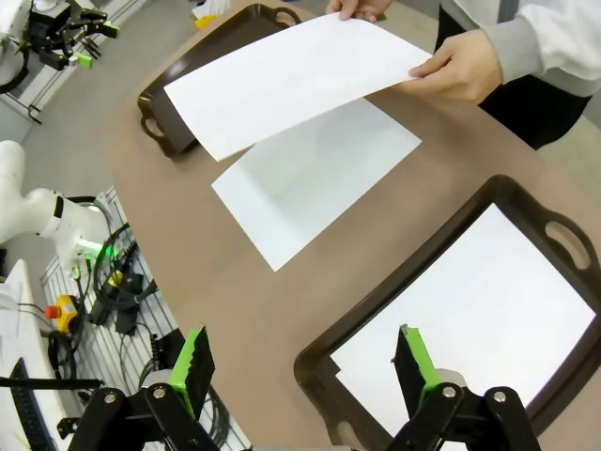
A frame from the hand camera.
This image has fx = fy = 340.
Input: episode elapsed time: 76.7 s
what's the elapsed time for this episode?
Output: The elapsed time is 76.7 s.
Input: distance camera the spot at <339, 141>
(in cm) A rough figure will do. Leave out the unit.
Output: 52
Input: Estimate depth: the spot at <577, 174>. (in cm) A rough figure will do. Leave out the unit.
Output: 114
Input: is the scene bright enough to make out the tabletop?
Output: Yes, the scene is brightly lit and the tabletop is easy to see.
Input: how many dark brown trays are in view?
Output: There are two dark brown trays.
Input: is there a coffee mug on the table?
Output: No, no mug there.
